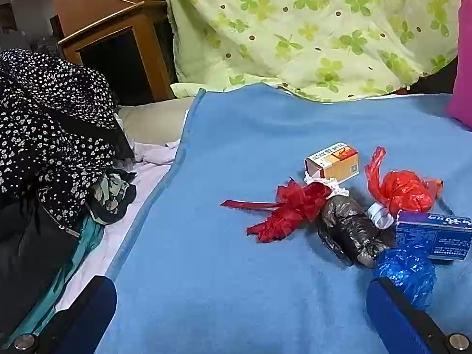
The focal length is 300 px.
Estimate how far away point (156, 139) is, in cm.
82.9
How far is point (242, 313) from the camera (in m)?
0.325
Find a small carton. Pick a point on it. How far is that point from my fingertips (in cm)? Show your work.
Where the fingertips would meet: pixel (238, 271), depth: about 13.1 cm
Small carton: pixel (336, 162), depth: about 46.0 cm
Ahead = object depth - fingertip depth = 46.0 - 13.1 = 32.9 cm
Right of the fingertips: about 15.9 cm
Down from the fingertips: about -8.7 cm
Distance = sqrt(ahead^2 + right^2 + down^2) = sqrt(32.9^2 + 15.9^2 + (-8.7)^2) = 37.6 cm
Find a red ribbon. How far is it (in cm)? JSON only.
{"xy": [296, 203], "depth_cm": 39.0}
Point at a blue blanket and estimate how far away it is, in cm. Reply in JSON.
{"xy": [233, 329], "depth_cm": 31.1}
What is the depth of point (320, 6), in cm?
90.3
